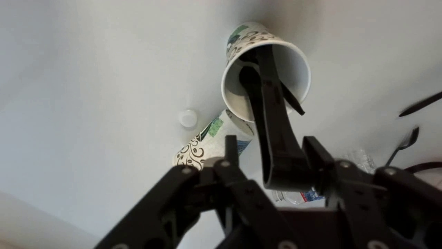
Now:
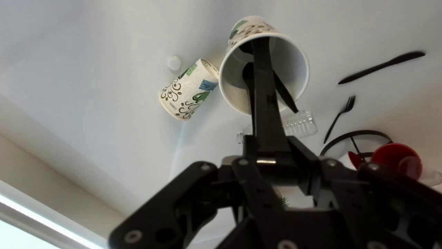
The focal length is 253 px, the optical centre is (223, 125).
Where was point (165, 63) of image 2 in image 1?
[176, 120]
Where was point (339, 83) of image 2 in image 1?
[400, 115]
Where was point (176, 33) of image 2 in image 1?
[189, 81]
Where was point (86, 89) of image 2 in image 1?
[73, 163]
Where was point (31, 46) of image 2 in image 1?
out of view
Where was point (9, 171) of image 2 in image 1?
out of view
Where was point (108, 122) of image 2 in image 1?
[106, 196]
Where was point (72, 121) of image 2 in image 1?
[60, 201]
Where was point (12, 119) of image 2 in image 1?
out of view
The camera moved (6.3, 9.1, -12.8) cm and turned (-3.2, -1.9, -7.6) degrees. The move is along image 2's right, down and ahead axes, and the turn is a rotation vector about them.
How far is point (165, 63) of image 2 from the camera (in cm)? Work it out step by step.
In image 1: (176, 120)
Lens distortion: small
With the camera's turn undone = (176, 120) rotated by (3.2, 1.9, 7.6) degrees = (186, 100)
Parallax in y = 100 - 63 = 37 px
Pixels from centre = 100 - 125 = -25 px
Depth = (focal length * move down - pixels from centre * move ahead) / parallax = (253 * 9.1 - (-25) * (-12.8)) / 37 = (2302.3 - 320) / 37 = 1982.3 / 37 = 53.6 cm
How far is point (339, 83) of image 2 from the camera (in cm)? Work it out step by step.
In image 1: (400, 115)
Lens distortion: small
With the camera's turn undone = (400, 115) rotated by (3.2, 1.9, 7.6) degrees = (414, 125)
Parallax in x = 414 - 339 = 75 px
Pixels from centre = 414 - 223 = 191 px
Depth = (focal length * move right - pixels from centre * move ahead) / parallax = (253 * 6.3 - 191 * (-12.8)) / 75 = (1593.9 - (-2444.8)) / 75 = 4038.7 / 75 = 53.8 cm
